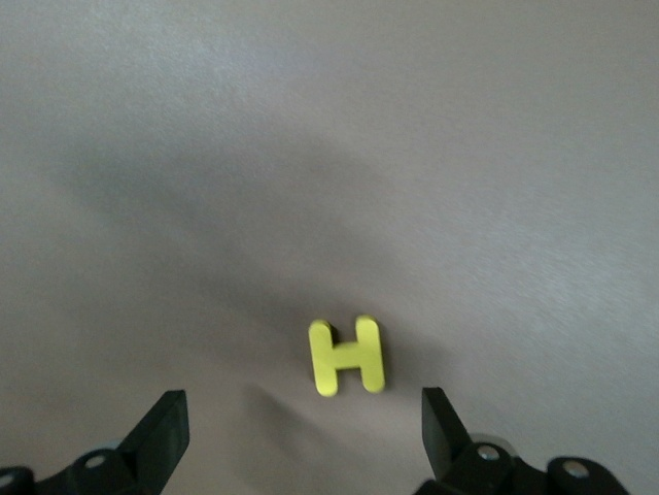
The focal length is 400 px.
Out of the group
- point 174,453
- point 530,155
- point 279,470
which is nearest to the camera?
point 174,453

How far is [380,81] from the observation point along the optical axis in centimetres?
16.7

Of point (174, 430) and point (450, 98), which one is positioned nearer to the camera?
point (174, 430)

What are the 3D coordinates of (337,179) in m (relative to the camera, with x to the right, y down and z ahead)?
(0.002, -0.030, 0.172)

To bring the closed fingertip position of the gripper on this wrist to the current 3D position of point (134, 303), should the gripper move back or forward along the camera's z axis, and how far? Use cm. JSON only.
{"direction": "forward", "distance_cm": 2.2}

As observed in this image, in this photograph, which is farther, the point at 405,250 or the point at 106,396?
the point at 106,396

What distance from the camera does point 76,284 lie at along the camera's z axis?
0.188 metres

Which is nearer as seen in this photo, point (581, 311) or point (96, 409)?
point (581, 311)

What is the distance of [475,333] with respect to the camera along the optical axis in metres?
0.171

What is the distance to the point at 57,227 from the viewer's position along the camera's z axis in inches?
7.36

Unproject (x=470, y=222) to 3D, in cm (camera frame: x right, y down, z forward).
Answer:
(5.8, -1.1, 16.7)

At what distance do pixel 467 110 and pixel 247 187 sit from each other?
0.099 meters

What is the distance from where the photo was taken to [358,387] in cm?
17.8

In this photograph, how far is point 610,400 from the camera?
167 millimetres

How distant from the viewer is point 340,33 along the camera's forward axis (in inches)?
6.57

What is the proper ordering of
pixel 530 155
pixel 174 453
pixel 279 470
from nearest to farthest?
pixel 174 453 → pixel 530 155 → pixel 279 470

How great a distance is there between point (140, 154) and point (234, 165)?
0.044 metres

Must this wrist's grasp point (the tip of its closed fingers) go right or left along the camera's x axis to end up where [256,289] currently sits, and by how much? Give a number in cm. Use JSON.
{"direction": "left", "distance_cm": 2.3}

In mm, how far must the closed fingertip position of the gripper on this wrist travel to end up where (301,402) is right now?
20

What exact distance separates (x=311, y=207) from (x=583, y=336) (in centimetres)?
12.7

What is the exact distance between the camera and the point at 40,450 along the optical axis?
0.647ft

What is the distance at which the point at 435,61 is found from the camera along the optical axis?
0.164m

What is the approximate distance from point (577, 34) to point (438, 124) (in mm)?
64

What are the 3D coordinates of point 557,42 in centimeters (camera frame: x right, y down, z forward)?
(9.1, -8.3, 15.9)

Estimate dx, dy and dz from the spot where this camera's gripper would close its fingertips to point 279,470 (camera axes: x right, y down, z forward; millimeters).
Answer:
(-13, 44, 21)

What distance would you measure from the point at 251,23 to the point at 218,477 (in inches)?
8.18

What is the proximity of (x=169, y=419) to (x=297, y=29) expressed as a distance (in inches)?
6.28
